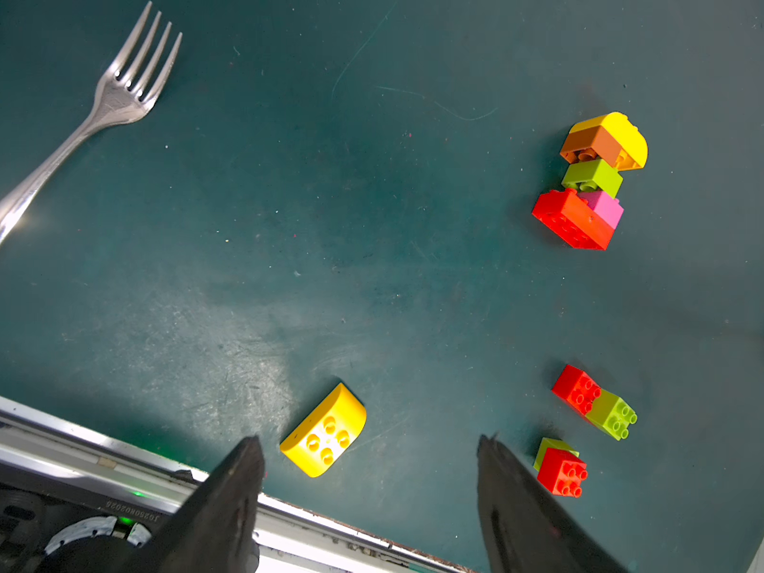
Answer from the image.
- I need to point straight at the fork seen at (52, 158). How much left/right, how much up/down?
- The sideways and vertical offset from the gripper's axis to the fork seen at (52, 158) is 18 cm left and 6 cm up.
- How far off is the fork seen at (52, 158) from whoever took this picture?
- The z-distance from the camera to the fork seen at (52, 158) is 18 cm.
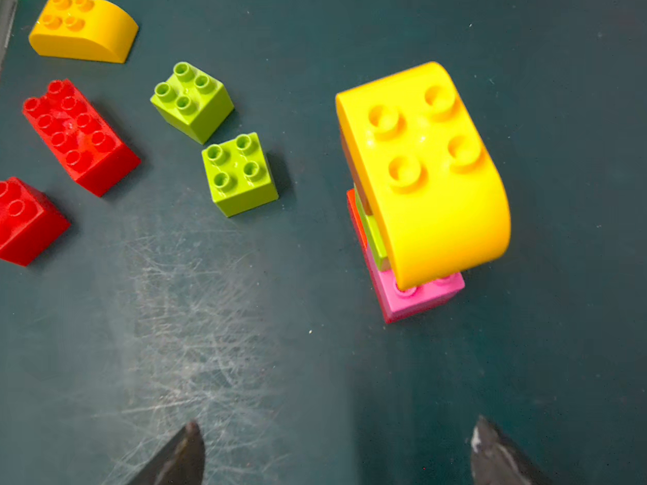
- I need to point straight at the yellow brick seen at (421, 168). How much left/right, how much up/down?
- The sideways and vertical offset from the gripper's axis to the yellow brick seen at (421, 168) is 3 cm right and 6 cm up.
- How far off is the yellow brick seen at (421, 168) from whoever took this picture?
- The z-distance from the camera to the yellow brick seen at (421, 168) is 10 cm.
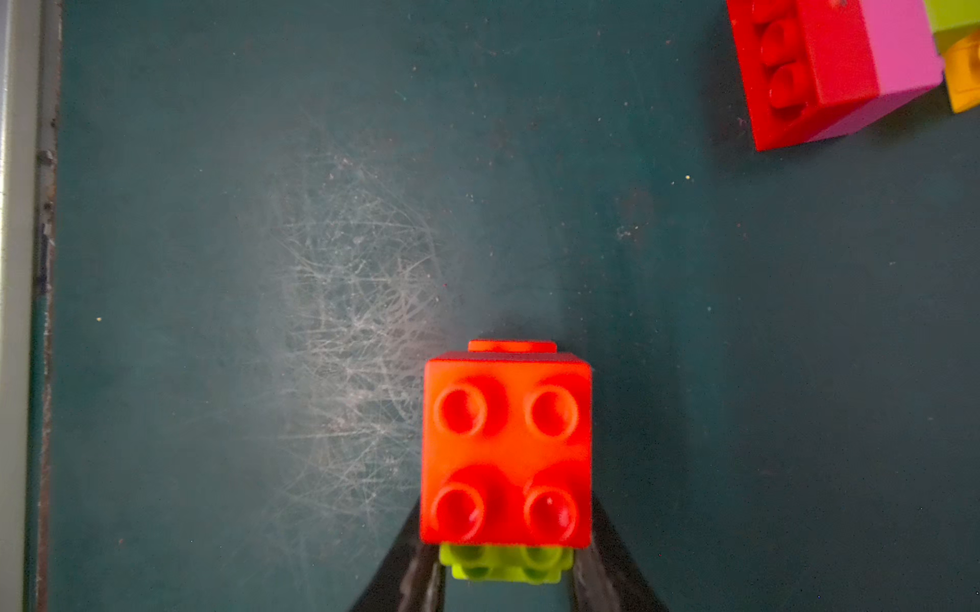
- I need to point straight at the red square brick seen at (507, 451). How much left/right, how much up/down?
- The sideways and vertical offset from the gripper's axis to the red square brick seen at (507, 451) is 0 cm right and 3 cm up.
- How far off is the red square brick seen at (507, 451) from whoever took this picture?
- The z-distance from the camera to the red square brick seen at (507, 451) is 7 cm.
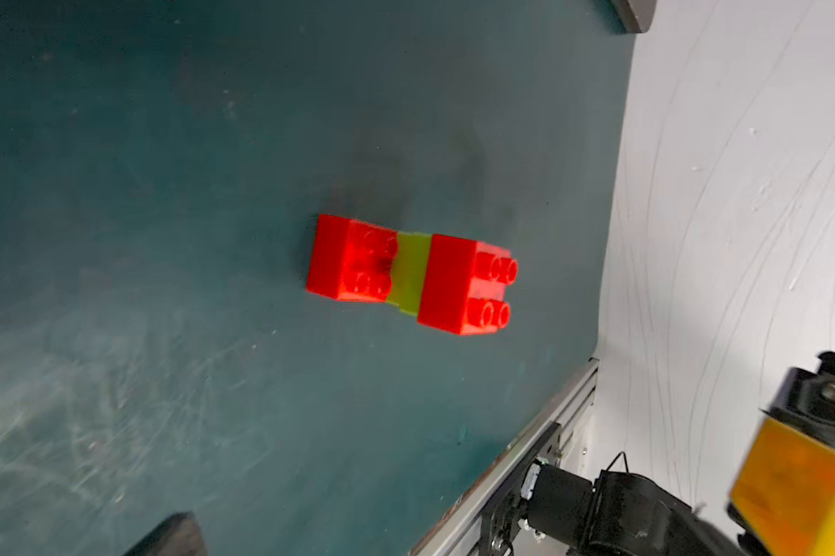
- How far off is the yellow round-topped lego brick seen at (815, 523) from whoever took this picture?
- The z-distance from the camera to the yellow round-topped lego brick seen at (815, 523) is 13 cm.
